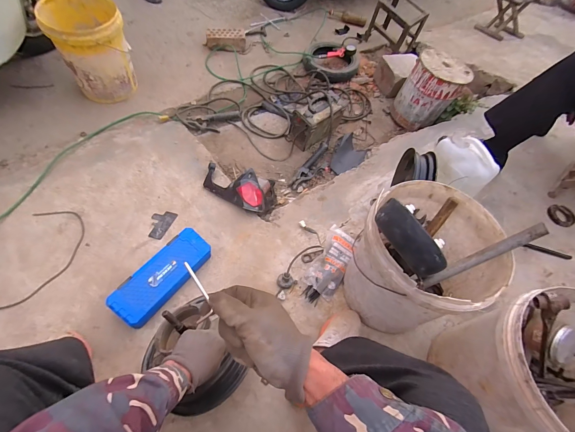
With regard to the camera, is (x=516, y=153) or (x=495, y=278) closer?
(x=495, y=278)

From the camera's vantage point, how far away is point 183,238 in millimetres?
895

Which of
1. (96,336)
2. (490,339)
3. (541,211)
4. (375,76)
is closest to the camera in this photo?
(490,339)

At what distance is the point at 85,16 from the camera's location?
1260 millimetres

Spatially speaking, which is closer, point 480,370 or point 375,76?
point 480,370

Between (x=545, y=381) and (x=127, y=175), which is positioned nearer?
(x=545, y=381)

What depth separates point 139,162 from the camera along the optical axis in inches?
47.52

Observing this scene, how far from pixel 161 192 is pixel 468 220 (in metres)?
1.036

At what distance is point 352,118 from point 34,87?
159.1cm

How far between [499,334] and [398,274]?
231mm

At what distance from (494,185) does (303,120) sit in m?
0.881

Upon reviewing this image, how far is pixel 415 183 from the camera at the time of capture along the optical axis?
0.726 m

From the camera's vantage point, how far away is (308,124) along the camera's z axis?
4.414ft

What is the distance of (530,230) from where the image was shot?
59.8cm

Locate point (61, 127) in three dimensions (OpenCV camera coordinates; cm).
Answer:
(-104.6, -41.0, 134.0)

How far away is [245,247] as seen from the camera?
99.3cm

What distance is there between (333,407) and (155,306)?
2.191 ft

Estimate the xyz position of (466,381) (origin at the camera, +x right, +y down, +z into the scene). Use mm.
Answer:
(419, 387, 676)

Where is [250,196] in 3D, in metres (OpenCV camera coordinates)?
(-0.143, -0.075, 1.122)

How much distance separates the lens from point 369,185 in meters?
1.169

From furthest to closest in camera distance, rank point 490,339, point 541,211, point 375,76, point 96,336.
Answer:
point 375,76 > point 541,211 > point 96,336 > point 490,339

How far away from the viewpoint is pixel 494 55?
1.916 meters

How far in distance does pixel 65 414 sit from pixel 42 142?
4.548 ft
